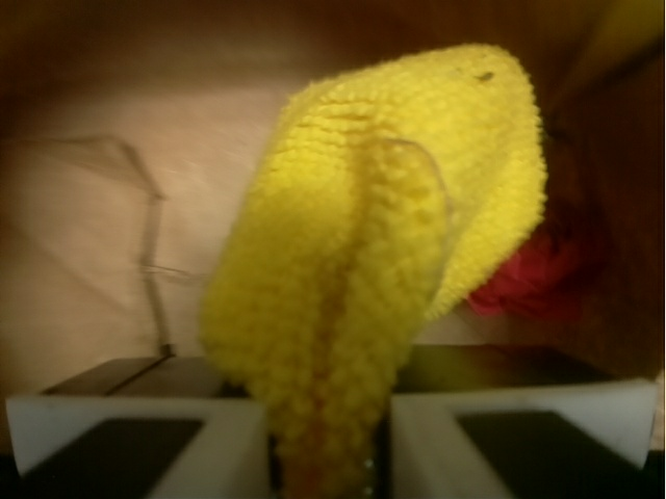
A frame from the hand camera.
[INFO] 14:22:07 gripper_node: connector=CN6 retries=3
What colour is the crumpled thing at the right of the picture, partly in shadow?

Red

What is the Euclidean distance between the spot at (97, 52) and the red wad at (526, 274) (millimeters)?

166

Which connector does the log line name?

CN6

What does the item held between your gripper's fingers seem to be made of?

It seems to be made of a soft, nubby fabric, like microfibre or terry cloth.

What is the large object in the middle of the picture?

It is a folded or bunched-up cloth.

